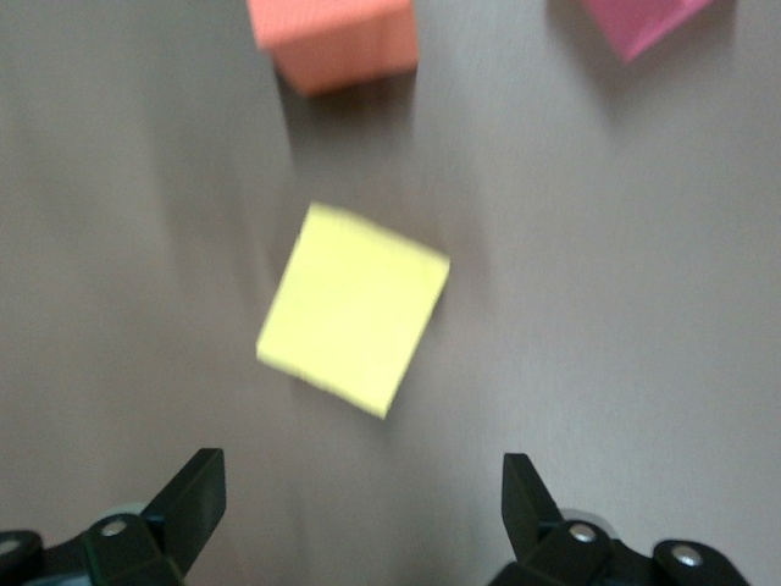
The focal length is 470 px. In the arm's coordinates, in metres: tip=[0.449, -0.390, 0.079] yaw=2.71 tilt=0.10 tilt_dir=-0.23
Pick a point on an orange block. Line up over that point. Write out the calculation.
Orange block: at (326, 45)
Where the gripper would land: (390, 398)
Offset right in the image ≈ -0.017 m
Offset up in the image ≈ 0.159 m
Image right, in the arm's axes = (cos(yaw), sin(yaw)) = (cos(2.71), sin(2.71)) = (-0.908, 0.418)
Image up, in the arm's axes = (-sin(yaw), cos(yaw)) = (-0.418, -0.908)
Move = offset right · image right + offset up · image up = -0.017 · (-0.908, 0.418) + 0.159 · (-0.418, -0.908) = (-0.051, -0.151) m
Goal = tip + move = (0.449, -0.390) + (-0.051, -0.151) = (0.398, -0.541) m
Distance to move = √((-0.051)² + (-0.151)²) = 0.159 m
Lined up before the move (within 0.02 m)? 0.159 ≥ 0.02, so no
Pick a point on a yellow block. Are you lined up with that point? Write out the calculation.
Yellow block: at (348, 316)
Where the gripper would land: (390, 398)
Offset right in the image ≈ -0.009 m
Offset up in the image ≈ 0.053 m
Image right, in the arm's axes = (cos(yaw), sin(yaw)) = (cos(2.71), sin(2.71)) = (-0.908, 0.418)
Image up, in the arm's axes = (-sin(yaw), cos(yaw)) = (-0.418, -0.908)
Move = offset right · image right + offset up · image up = -0.009 · (-0.908, 0.418) + 0.053 · (-0.418, -0.908) = (-0.014, -0.052) m
Goal = tip + move = (0.449, -0.390) + (-0.014, -0.052) = (0.435, -0.442) m
Distance to move = √((-0.014)² + (-0.052)²) = 0.054 m
Lined up (within 0.02 m)? 0.054 ≥ 0.02, so no
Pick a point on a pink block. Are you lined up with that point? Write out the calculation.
Pink block: at (632, 25)
Where the gripper would land: (390, 398)
Offset right in the image ≈ 0.108 m
Offset up in the image ≈ 0.171 m
Image right, in the arm's axes = (cos(yaw), sin(yaw)) = (cos(2.71), sin(2.71)) = (-0.908, 0.418)
Image up, in the arm's axes = (-sin(yaw), cos(yaw)) = (-0.418, -0.908)
Move = offset right · image right + offset up · image up = 0.108 · (-0.908, 0.418) + 0.171 · (-0.418, -0.908) = (-0.170, -0.110) m
Goal = tip + move = (0.449, -0.390) + (-0.170, -0.110) = (0.279, -0.500) m
Distance to move = √((-0.170)² + (-0.110)²) = 0.202 m
Lined up (within 0.02 m)? 0.202 ≥ 0.02, so no
